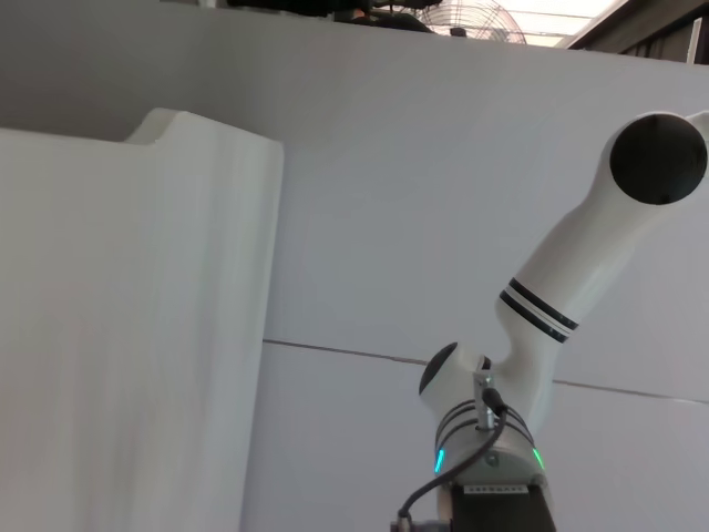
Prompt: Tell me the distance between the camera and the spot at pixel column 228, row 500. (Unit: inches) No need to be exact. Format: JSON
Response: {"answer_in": 29}

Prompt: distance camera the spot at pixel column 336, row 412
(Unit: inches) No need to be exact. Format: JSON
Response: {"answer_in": 33}

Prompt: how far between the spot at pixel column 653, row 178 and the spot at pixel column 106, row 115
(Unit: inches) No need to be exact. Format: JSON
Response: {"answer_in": 23}

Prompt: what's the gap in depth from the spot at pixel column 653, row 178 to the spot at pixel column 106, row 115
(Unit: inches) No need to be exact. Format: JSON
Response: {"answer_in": 13}

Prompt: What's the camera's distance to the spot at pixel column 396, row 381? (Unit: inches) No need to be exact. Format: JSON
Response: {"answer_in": 32}

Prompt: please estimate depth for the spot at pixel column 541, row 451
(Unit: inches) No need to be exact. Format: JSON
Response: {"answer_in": 32}

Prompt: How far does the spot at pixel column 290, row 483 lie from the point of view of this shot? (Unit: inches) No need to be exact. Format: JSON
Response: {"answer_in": 33}

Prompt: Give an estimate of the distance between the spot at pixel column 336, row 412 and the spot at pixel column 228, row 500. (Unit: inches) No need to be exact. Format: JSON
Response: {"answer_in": 6}

